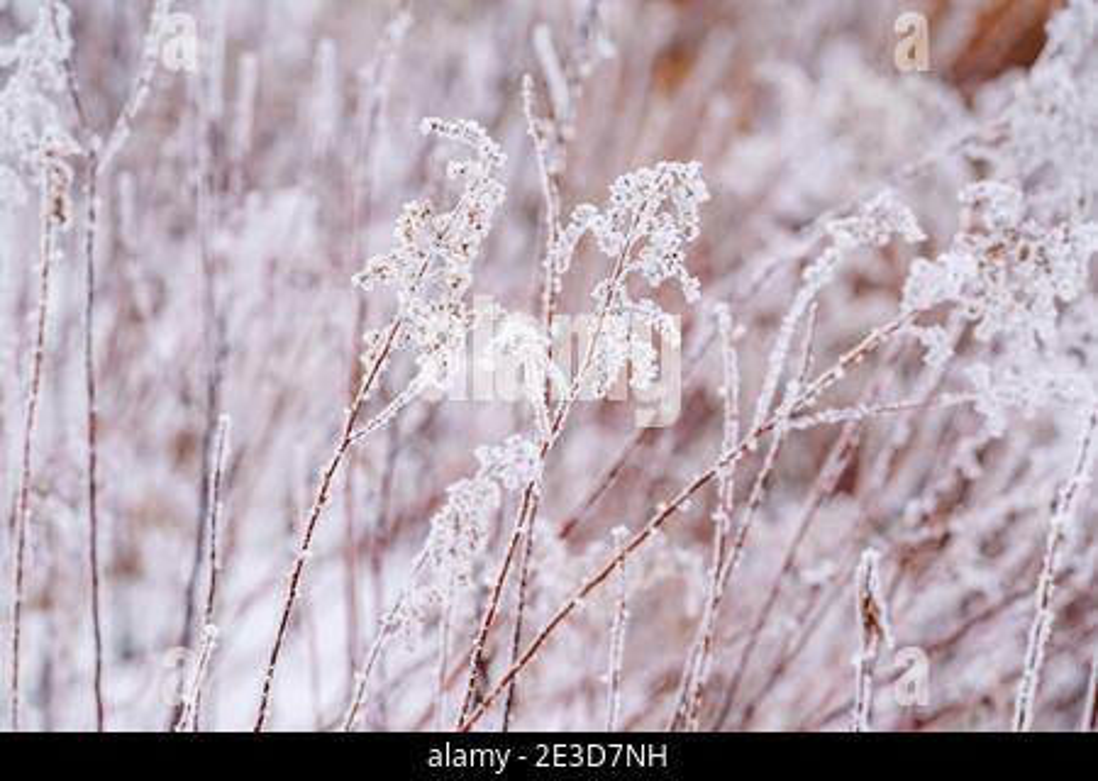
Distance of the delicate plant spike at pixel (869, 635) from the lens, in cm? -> Approximately 86.1 cm.
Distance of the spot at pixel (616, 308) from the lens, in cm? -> Approximately 76.5 cm.
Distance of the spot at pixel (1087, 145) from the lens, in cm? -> Approximately 103.9 cm.
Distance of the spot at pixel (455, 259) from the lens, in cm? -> Approximately 74.2 cm.
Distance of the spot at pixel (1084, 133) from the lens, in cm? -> Approximately 104.6 cm.
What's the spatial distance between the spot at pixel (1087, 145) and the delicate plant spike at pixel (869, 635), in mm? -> Approximately 349 mm.
